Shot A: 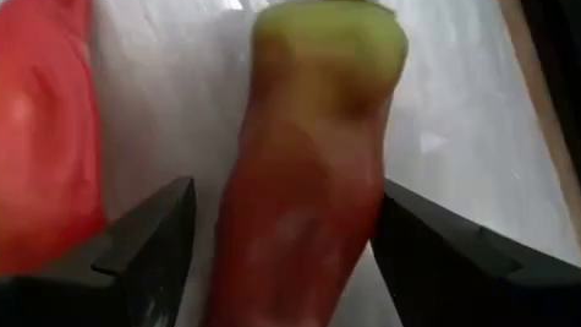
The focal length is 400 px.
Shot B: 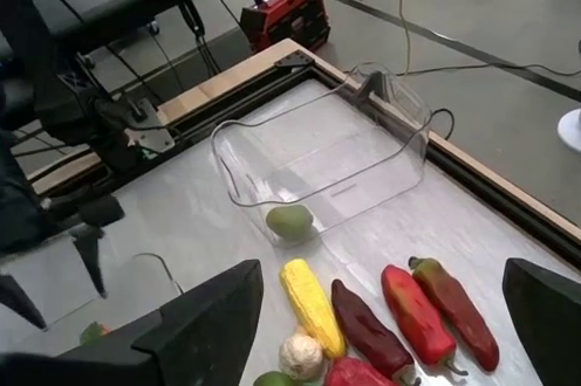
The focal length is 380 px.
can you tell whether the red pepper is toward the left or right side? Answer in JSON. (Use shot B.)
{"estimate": "right"}
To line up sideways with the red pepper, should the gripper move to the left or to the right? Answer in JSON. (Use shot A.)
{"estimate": "left"}
